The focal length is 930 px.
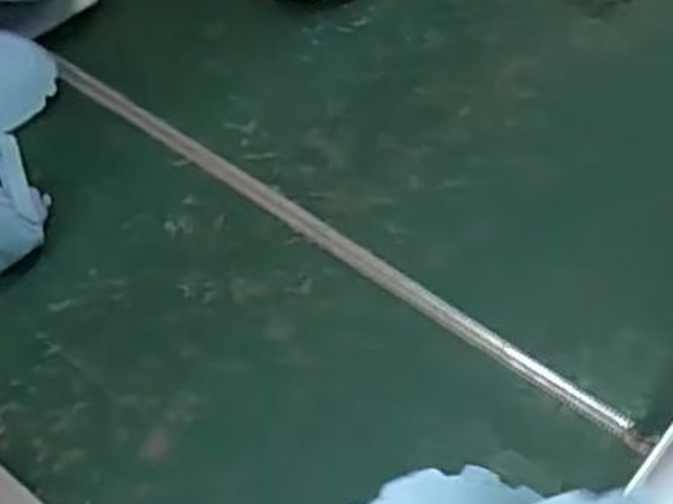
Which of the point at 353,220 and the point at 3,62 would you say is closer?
the point at 353,220

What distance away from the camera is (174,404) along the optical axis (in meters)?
0.746

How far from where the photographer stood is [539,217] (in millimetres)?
859

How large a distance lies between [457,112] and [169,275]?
32.9 cm

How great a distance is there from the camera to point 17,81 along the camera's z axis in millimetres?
967

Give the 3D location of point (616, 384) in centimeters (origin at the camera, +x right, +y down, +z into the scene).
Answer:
(22.5, 10.6, 72.2)

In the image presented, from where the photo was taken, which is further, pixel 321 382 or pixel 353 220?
pixel 353 220

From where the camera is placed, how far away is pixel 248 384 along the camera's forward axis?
748 millimetres

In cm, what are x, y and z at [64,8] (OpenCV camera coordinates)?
(-29.1, -26.0, 105.7)

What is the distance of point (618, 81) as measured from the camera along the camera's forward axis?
0.948 m

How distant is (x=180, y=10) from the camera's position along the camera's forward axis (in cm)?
107.2

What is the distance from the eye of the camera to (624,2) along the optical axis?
1030 mm

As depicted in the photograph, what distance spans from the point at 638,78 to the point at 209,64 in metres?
0.447

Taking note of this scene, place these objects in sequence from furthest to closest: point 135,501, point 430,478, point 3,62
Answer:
point 3,62 → point 135,501 → point 430,478

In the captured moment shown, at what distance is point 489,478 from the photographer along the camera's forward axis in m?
0.331

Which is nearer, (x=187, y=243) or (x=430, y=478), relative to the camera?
(x=430, y=478)

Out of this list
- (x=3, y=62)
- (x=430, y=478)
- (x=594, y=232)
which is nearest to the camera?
(x=430, y=478)

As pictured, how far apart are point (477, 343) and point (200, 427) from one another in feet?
0.752

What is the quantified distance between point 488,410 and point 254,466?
0.183 metres

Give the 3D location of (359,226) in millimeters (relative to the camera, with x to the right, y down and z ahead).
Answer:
(22, -23, 851)

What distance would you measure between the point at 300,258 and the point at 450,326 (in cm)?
15.7

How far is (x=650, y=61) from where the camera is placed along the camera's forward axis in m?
0.966
